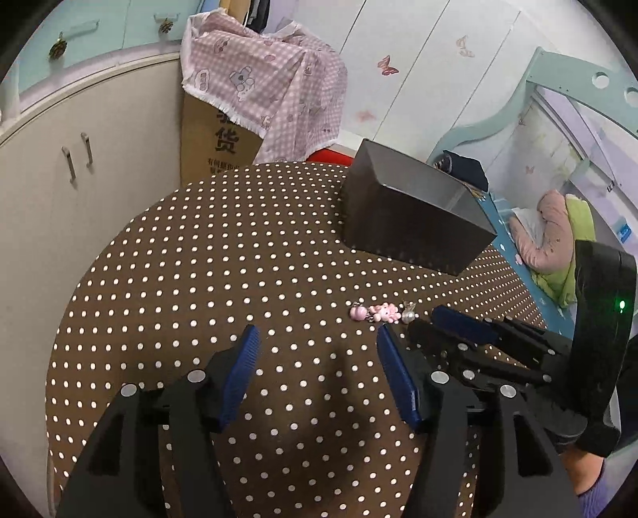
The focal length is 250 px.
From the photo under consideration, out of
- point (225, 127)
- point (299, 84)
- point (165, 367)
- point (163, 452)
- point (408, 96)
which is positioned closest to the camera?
point (163, 452)

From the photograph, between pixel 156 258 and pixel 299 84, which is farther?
pixel 299 84

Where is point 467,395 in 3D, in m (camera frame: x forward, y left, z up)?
(0.064, -0.049, -0.043)

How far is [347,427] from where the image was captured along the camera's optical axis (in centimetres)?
12.4

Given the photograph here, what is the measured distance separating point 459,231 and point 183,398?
0.227m

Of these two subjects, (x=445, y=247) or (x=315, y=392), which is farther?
(x=445, y=247)

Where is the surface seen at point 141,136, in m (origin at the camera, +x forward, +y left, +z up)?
(0.568, 0.589, 0.432)

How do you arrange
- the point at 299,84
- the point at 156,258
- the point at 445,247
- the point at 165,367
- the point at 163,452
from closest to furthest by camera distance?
the point at 163,452, the point at 165,367, the point at 156,258, the point at 445,247, the point at 299,84

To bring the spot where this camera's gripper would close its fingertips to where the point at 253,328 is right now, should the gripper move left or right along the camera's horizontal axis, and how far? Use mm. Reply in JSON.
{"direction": "left", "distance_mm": 31}

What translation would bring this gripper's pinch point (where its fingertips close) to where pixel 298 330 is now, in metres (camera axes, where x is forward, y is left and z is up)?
(0.024, 0.014, -0.006)

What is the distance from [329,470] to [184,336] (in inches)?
4.54

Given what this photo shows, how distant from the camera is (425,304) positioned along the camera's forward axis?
0.672ft

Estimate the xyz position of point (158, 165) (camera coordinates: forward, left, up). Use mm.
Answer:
(752, 631, 396)

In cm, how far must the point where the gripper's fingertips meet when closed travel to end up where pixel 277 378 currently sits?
3.8

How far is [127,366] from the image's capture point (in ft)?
0.332

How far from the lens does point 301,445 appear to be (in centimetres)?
11.0

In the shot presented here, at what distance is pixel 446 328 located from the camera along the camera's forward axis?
7.18 inches

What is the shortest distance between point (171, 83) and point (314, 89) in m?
0.525

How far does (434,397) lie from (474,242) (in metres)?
0.188

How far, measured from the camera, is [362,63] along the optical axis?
1027 mm

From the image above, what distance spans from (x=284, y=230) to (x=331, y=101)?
1114 mm

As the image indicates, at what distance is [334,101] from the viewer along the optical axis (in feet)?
3.377

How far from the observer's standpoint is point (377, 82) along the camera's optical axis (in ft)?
3.619

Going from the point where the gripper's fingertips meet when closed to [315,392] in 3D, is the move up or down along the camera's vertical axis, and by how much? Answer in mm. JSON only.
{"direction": "down", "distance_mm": 39}

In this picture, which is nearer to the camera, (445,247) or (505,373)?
(505,373)

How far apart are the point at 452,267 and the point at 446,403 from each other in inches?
8.05

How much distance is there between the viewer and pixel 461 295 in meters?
0.230
